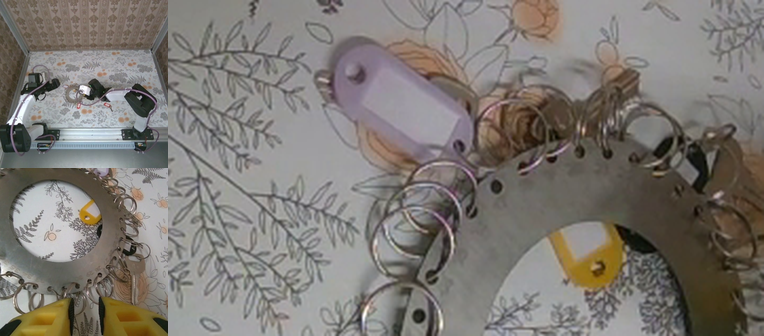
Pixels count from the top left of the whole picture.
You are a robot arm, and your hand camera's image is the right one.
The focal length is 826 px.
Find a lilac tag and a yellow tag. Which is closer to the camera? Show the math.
Lilac tag: at (399, 100), depth ≈ 24.1 cm
Yellow tag: at (589, 259), depth ≈ 26.7 cm
Comparison: 24.1 < 26.7
Closer: lilac tag
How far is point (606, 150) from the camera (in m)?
0.28
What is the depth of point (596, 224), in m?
0.27
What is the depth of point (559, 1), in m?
0.28
